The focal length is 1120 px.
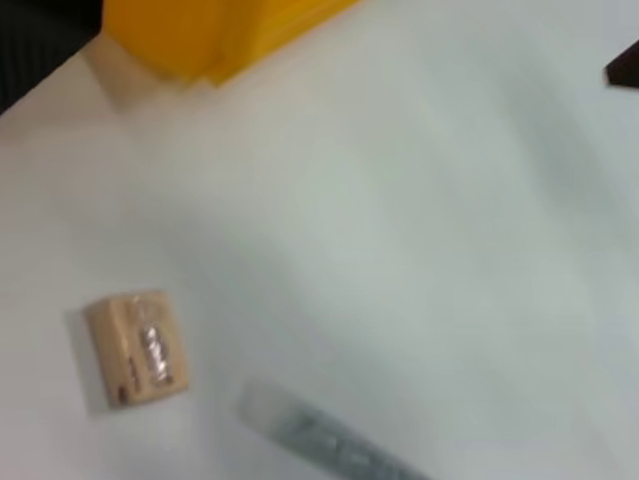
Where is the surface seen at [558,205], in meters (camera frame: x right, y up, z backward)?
(0.110, 0.016, -0.519)

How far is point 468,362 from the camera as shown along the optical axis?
442mm

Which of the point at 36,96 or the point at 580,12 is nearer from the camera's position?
the point at 36,96

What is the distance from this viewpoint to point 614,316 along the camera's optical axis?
521 mm

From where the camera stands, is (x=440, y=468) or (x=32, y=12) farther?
(x=440, y=468)

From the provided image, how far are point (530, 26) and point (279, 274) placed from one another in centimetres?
23.1

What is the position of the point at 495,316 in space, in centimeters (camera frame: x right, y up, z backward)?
(7.2, -3.1, -46.2)

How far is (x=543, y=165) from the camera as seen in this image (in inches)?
20.52

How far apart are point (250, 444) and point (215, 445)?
0.01 metres

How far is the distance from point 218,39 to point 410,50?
0.17m

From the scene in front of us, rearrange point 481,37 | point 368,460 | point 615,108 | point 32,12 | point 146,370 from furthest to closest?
point 615,108 > point 481,37 > point 368,460 > point 146,370 > point 32,12

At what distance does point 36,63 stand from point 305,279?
179mm

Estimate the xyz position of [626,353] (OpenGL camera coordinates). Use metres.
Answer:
(0.140, -0.052, -0.517)

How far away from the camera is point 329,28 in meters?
0.45

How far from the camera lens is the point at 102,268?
343mm

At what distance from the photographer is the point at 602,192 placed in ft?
1.79

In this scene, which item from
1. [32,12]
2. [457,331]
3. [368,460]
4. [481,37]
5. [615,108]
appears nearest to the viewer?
[32,12]

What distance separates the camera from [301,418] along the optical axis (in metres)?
0.37

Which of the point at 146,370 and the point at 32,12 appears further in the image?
the point at 146,370

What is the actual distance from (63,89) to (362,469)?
15.7 centimetres

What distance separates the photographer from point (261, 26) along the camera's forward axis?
1.052 feet

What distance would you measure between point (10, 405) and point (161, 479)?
5.2 centimetres

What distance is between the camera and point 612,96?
58.3cm
